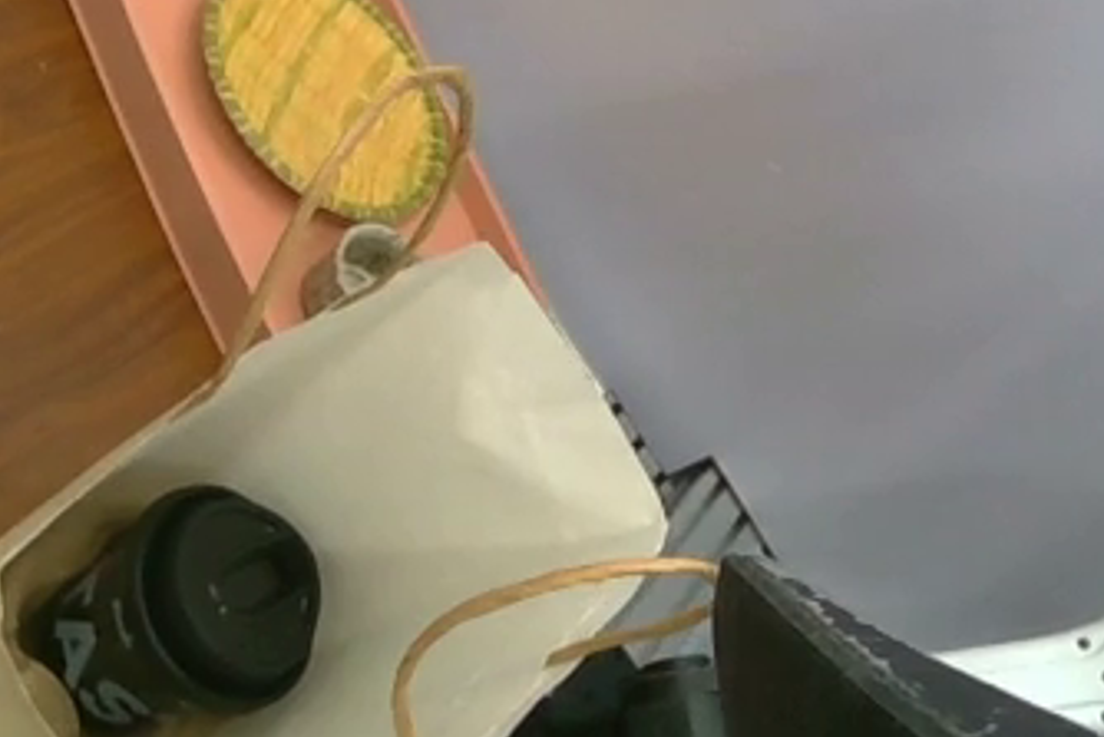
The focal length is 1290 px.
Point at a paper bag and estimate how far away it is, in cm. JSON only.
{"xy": [431, 431], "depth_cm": 46.5}
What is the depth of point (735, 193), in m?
0.84
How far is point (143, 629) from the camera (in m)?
0.47
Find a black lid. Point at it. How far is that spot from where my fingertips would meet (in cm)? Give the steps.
Where the fingertips would meet: at (333, 564), depth: about 14.8 cm
Black lid: at (226, 570), depth: about 48.8 cm
Ahead = object depth - fingertip depth = 48.8 - 14.8 = 34.0 cm
Right of the fingertips: about -5.9 cm
Down from the fingertips: about 5.8 cm
Distance = sqrt(ahead^2 + right^2 + down^2) = sqrt(34.0^2 + (-5.9)^2 + 5.8^2) = 35.0 cm
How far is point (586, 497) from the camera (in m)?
0.44
